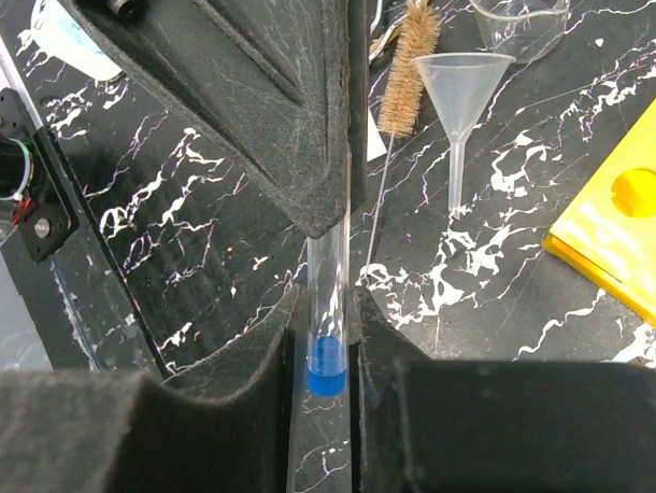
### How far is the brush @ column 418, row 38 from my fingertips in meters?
0.231 metres

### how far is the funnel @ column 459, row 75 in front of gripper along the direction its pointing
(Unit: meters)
0.183 metres

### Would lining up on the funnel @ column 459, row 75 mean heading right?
yes

